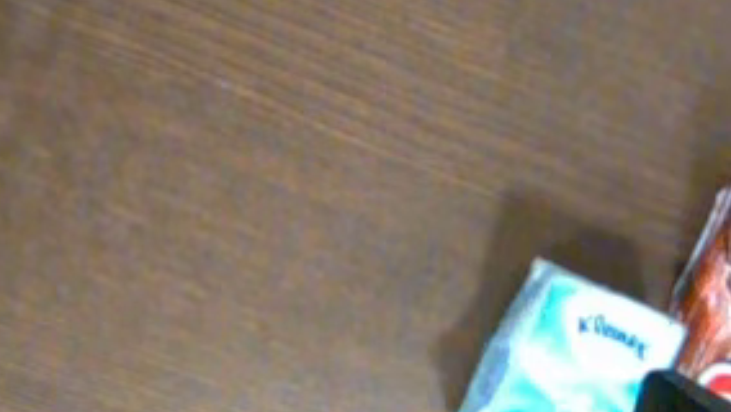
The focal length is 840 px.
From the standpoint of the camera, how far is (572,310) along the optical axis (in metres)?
0.315

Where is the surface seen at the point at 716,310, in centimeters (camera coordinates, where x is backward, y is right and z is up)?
(-33.9, 12.8, -3.7)

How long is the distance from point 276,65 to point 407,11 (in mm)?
55

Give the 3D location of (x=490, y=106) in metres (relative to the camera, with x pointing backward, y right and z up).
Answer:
(-0.337, 0.047, 0.039)

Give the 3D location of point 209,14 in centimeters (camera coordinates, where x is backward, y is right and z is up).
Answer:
(-31.7, -6.1, 7.5)

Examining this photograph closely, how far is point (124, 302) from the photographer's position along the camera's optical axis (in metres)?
0.323

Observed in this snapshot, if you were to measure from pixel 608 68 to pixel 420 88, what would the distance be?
0.242 ft

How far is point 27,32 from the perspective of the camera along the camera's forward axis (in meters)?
0.307

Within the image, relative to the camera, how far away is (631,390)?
0.318m

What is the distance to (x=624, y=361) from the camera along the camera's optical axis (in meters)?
0.318

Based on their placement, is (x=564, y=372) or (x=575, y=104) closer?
(x=564, y=372)

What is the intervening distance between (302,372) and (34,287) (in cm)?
11.0

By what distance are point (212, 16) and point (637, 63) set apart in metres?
0.167

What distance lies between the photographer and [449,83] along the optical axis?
33.3cm

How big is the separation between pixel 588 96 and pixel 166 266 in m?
0.178

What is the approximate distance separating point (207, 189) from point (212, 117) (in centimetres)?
2.8

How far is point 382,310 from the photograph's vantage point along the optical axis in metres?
0.337

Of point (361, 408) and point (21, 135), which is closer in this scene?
point (21, 135)

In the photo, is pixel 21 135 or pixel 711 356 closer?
pixel 21 135

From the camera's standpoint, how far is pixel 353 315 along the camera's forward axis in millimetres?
336

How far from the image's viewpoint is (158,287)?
0.324m
